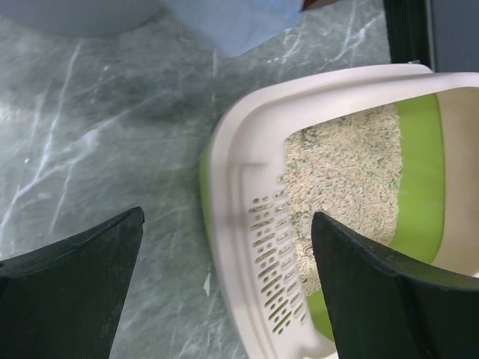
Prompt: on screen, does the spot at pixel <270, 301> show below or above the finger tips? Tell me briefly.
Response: In the photo, the spot at pixel <270, 301> is below the finger tips.

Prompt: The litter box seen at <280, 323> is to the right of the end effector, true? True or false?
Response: True.

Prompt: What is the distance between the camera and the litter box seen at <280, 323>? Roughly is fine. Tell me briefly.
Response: Depth: 0.25 m.

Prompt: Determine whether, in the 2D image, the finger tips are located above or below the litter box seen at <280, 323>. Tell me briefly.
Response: The finger tips appear above the litter box seen at <280, 323> in the 2D image.

